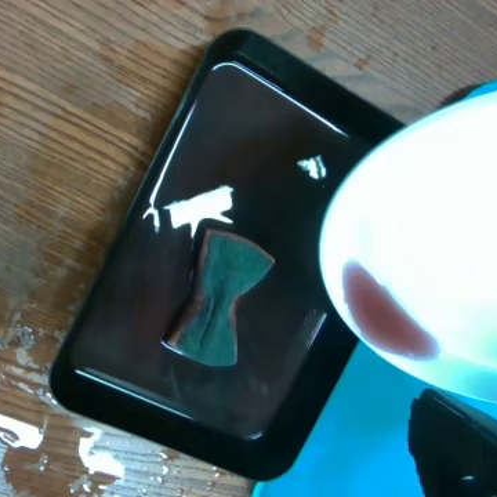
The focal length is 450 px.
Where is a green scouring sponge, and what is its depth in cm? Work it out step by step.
Position in the image: (235, 264)
Edges: (196, 359), (243, 237)
Apparent size = sqrt((243 - 196)^2 + (359 - 237)^2) = 131 px
Physical size: about 9.5 cm
Distance from the camera = focal length * physical size / apparent size = 450 * 9.5 / 131 = 32.6 cm
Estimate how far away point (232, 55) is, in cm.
30.7
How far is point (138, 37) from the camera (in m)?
0.31
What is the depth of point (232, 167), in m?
0.33
